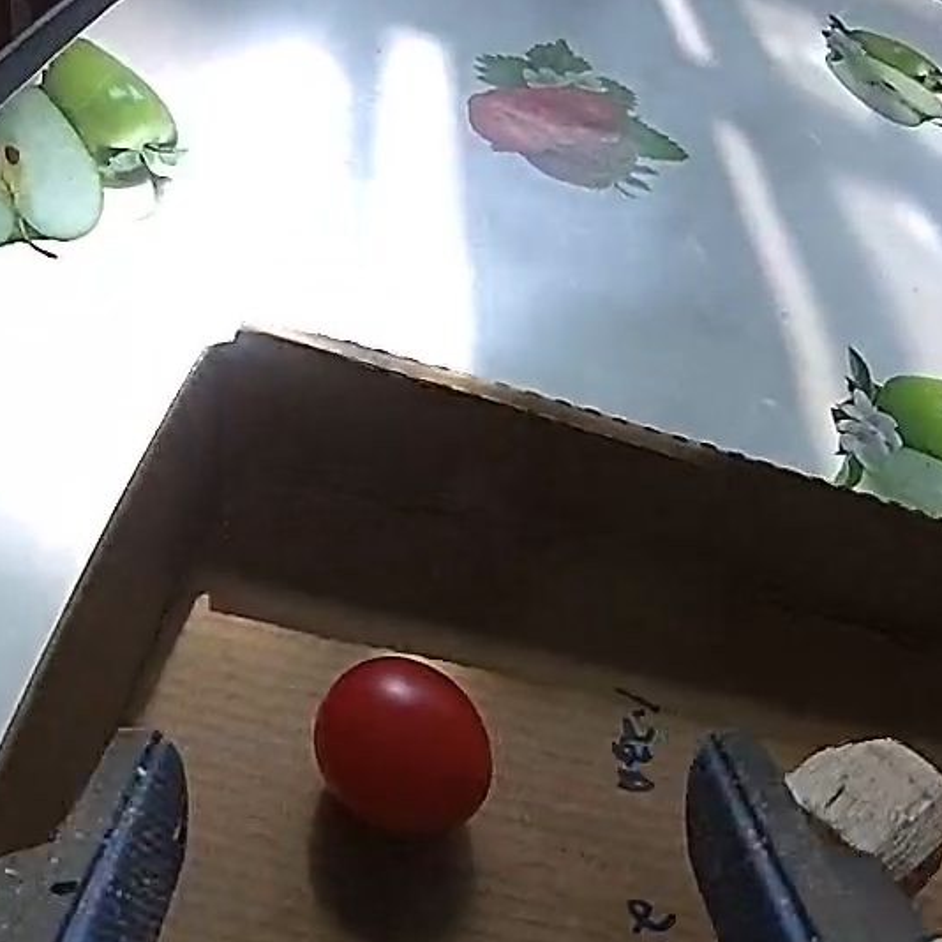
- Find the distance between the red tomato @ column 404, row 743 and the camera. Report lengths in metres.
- 0.179 metres
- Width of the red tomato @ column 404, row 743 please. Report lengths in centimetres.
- 3.4 centimetres
